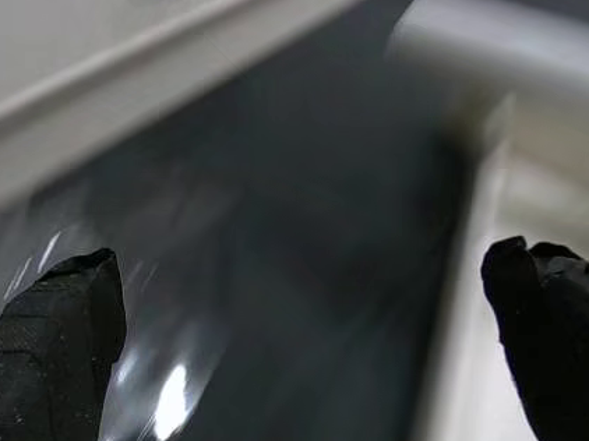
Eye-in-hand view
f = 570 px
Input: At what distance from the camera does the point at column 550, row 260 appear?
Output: Roughly 9.2 cm
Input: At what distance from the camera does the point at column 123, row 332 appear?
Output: Roughly 10.4 cm
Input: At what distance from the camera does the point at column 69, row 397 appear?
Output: Roughly 7.3 cm
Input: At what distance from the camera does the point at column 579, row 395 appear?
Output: Roughly 7.9 cm
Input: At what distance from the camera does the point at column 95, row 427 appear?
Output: Roughly 8.4 cm
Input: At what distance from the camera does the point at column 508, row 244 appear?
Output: Roughly 10.1 cm
